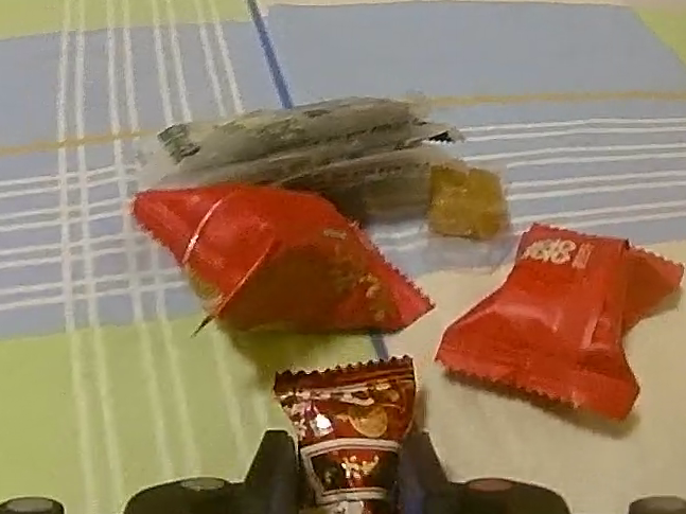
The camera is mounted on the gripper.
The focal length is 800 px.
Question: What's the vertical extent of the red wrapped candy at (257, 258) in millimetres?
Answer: 34 mm

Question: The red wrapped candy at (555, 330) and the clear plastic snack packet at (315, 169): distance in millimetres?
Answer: 74 mm

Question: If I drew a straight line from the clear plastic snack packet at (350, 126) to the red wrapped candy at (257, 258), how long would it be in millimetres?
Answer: 57 mm

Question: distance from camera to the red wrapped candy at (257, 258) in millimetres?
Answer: 171 mm

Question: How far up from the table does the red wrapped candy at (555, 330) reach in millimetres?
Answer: 25 mm

